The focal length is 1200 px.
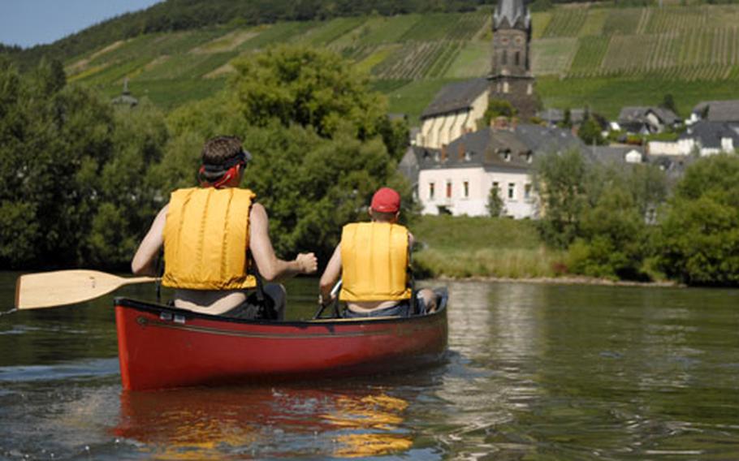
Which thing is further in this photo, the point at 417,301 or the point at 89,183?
the point at 89,183

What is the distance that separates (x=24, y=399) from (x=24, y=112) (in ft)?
119

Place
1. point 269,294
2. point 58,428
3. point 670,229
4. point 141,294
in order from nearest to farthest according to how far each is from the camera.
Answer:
1. point 58,428
2. point 269,294
3. point 141,294
4. point 670,229

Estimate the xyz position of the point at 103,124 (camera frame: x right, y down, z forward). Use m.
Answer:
(-10.49, -4.18, 47.28)

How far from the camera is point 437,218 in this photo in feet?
243

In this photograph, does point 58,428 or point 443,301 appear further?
point 443,301

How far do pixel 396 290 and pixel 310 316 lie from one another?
10.4 metres

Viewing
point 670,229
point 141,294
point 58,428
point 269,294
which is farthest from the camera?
point 670,229

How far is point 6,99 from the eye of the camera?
45.3m

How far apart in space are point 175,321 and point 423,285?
34.0m

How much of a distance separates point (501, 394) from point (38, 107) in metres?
37.6

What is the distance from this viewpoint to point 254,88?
60.0m

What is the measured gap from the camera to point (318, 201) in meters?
50.4

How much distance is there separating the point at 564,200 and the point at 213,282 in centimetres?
5393

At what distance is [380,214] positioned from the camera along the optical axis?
41.9 ft

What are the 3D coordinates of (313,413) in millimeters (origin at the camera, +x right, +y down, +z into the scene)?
(-476, 1545, 10109)

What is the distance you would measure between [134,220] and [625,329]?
2796cm

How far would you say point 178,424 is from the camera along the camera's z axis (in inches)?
363

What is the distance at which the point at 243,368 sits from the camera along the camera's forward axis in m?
11.0

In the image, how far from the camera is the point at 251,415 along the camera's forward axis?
9891mm

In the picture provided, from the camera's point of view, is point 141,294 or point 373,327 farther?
point 141,294

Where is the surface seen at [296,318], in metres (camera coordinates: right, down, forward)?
(-1.35, 1.62, 22.03)

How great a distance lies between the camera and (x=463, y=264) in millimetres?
52500
